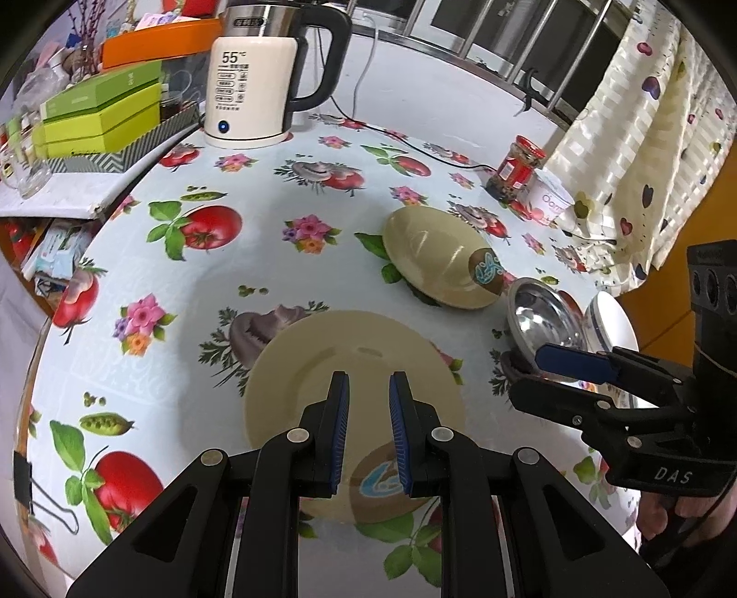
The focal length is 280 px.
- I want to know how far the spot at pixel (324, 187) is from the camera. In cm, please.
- roughly 32.8 cm
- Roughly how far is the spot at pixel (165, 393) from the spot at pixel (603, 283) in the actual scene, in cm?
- roughly 86.5 cm
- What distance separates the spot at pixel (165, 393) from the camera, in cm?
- roughly 15.7 cm
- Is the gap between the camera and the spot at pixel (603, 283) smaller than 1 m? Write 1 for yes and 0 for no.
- 1
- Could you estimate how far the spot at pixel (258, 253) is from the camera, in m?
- roughly 0.245 m
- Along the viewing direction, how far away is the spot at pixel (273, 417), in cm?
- roughly 16.5 cm
